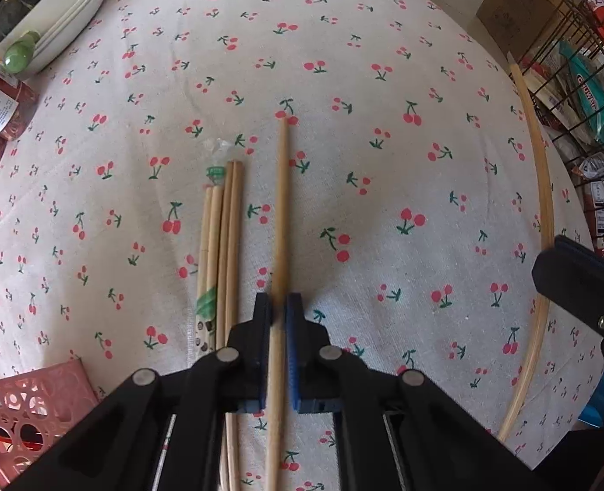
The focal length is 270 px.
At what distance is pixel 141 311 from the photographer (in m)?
0.13

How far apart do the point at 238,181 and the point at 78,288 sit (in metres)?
0.12

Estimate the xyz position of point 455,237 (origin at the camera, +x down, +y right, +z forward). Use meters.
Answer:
(-0.003, 0.085, 0.131)

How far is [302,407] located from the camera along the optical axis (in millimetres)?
68

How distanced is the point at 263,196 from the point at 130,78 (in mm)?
141

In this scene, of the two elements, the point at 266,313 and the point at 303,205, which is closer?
the point at 266,313

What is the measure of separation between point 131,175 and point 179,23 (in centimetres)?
13.5

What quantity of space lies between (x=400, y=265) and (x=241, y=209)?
8.5 centimetres

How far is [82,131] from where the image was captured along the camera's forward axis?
133 mm

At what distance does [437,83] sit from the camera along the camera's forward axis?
0.14 metres

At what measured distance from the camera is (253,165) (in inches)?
5.28

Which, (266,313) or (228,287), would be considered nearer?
(266,313)

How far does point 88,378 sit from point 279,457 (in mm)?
132

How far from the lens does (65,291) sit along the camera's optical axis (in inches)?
4.93

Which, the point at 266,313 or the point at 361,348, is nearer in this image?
the point at 266,313

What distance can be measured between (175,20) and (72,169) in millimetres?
144

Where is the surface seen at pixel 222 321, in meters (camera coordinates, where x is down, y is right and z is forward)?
(0.037, -0.038, 0.123)

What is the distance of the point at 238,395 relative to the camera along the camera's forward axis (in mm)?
66

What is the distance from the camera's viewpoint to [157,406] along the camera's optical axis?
0.188ft

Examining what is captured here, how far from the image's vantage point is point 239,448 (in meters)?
0.12

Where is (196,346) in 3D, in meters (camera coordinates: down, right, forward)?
(0.052, -0.052, 0.122)
